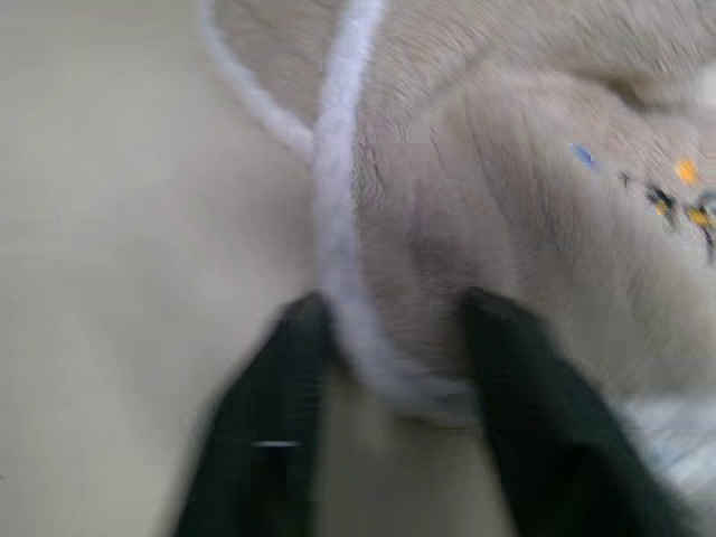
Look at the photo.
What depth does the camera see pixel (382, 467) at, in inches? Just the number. 3.5
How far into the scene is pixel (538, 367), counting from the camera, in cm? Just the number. 6.9
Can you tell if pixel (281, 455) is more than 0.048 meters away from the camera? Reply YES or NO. YES.
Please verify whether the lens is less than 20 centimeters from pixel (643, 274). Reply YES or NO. YES.
